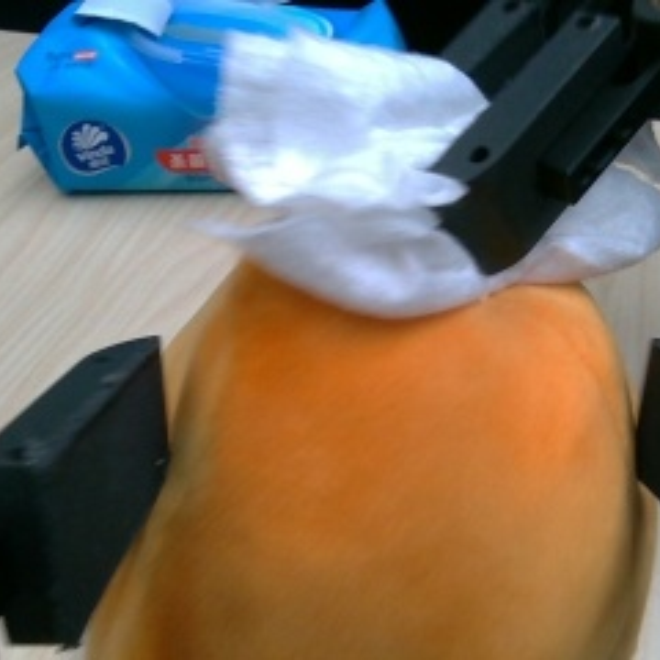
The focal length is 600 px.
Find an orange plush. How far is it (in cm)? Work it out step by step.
Pixel: (402, 515)
Edge pixels: (171, 462), (631, 462)
Span in pixels = 631 - 171 = 460 px
Real span: about 6.6 cm
Depth = focal length * real span / span in pixels = 600 * 6.6 / 460 = 8.6 cm
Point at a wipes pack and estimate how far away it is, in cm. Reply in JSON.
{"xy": [119, 61], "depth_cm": 29.1}
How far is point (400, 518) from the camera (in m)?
0.09
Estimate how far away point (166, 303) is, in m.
0.27
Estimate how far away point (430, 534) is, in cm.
8.6
